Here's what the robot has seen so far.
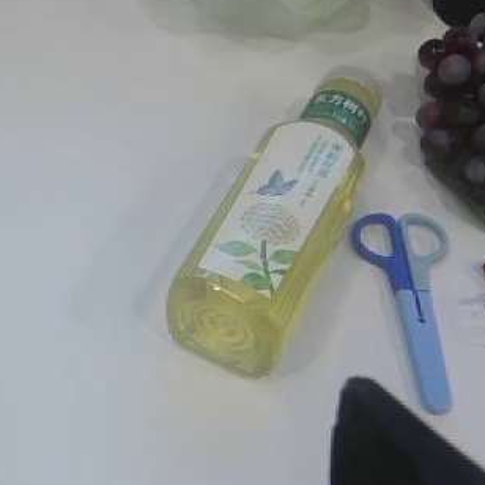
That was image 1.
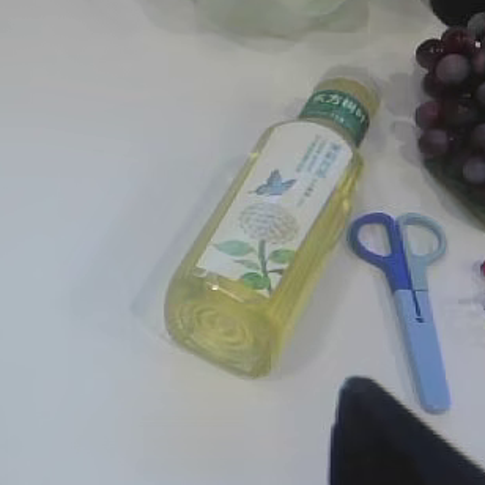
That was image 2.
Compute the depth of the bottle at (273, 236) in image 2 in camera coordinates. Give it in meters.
0.369 m
